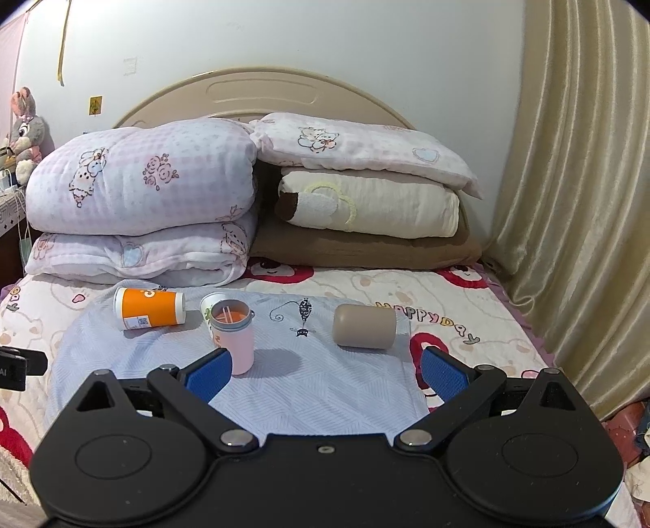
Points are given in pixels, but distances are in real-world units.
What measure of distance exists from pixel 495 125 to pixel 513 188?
12.00 inches

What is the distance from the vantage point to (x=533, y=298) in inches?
39.22

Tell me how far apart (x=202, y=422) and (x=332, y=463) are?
0.03 m

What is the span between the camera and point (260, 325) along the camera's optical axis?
0.56 m

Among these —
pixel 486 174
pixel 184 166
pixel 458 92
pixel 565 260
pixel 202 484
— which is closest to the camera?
pixel 202 484

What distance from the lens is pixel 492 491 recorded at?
0.125 ft

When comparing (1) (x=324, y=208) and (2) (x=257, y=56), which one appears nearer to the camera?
(1) (x=324, y=208)

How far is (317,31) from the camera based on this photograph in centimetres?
82.9

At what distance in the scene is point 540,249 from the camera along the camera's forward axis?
0.94 m

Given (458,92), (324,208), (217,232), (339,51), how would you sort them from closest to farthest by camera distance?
(217,232) < (324,208) < (339,51) < (458,92)

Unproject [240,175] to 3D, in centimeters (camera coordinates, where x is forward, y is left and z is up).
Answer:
(57.4, 17.7, 21.9)

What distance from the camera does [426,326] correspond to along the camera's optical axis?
2.113ft

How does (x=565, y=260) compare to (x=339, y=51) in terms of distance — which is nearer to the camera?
(x=565, y=260)

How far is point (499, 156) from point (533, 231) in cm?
39.3

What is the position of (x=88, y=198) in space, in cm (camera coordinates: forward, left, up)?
(49.4, 52.6, 18.6)

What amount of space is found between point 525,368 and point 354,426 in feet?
1.37

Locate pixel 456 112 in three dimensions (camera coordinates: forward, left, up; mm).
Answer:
(1026, -536, 707)

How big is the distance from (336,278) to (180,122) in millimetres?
572

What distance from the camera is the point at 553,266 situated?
2.896 feet

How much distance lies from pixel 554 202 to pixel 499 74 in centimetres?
63.2

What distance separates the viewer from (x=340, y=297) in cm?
70.2

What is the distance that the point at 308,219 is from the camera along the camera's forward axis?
713 mm

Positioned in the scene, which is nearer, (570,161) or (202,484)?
(202,484)
